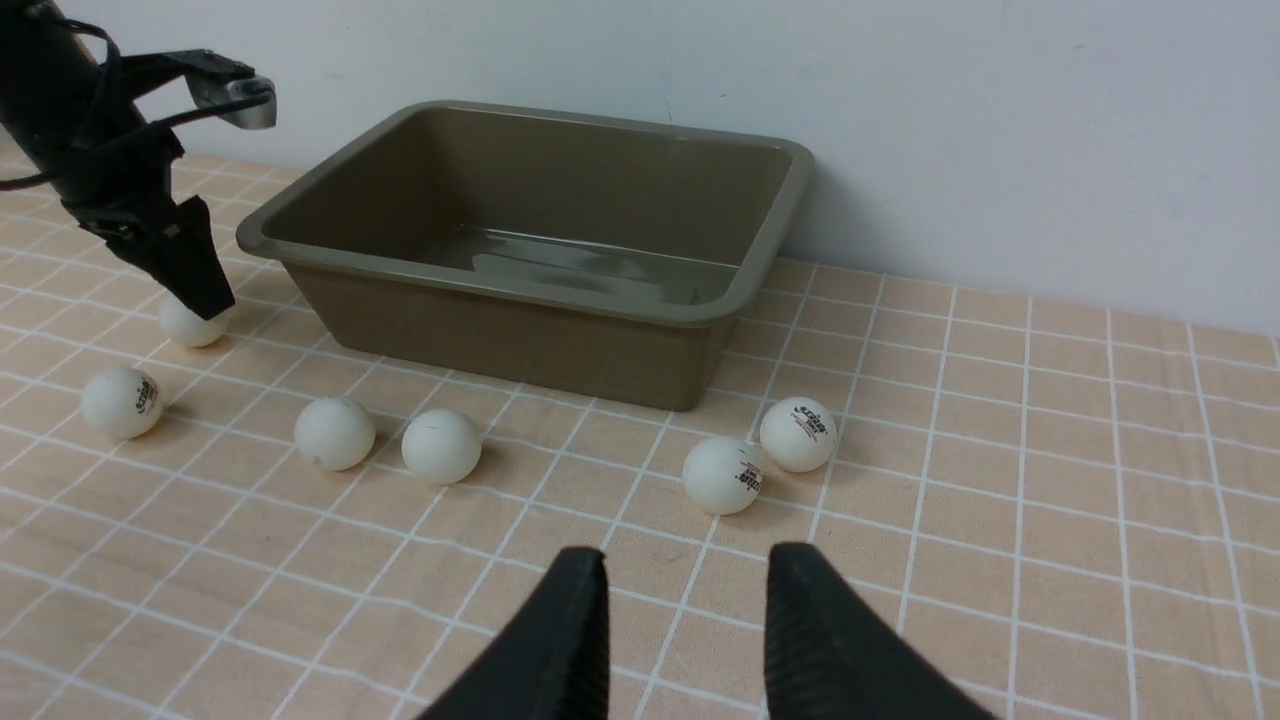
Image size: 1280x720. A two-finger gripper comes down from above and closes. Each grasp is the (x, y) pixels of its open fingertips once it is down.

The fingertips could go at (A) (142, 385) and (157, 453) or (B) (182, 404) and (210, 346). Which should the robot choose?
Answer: A

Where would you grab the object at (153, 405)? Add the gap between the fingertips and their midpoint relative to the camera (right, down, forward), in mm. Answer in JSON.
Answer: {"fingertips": [[55, 445], [200, 390]], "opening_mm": 79, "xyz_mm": [-306, 24, 527]}

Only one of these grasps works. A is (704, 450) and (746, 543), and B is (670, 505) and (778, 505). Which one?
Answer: B

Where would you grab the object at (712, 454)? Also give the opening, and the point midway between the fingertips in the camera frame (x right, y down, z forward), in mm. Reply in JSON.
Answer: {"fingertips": [[658, 482], [791, 507]], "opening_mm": 70, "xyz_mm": [33, 61, 464]}

